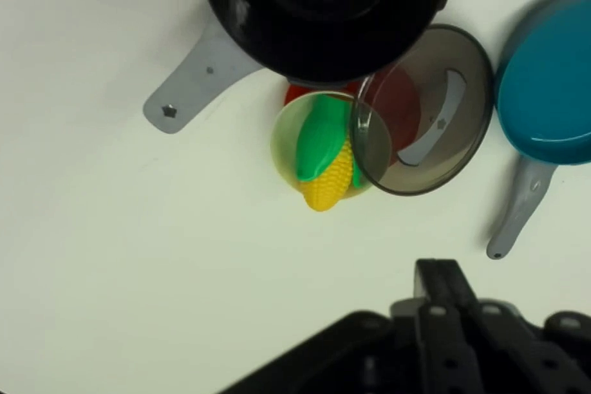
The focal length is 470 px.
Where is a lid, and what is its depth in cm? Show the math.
Location: (425, 98)
Edges: (360, 168), (489, 63)
Size in the image = √((489 - 360)² + (168 - 63)²) = 166 px
True size ≈ 11.2 cm
Depth = focal length · true size / size in the image = 470 · 11.2 / 166 = 31.7 cm
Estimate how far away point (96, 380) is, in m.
0.55
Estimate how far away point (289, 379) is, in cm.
10.0
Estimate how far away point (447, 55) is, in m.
0.30
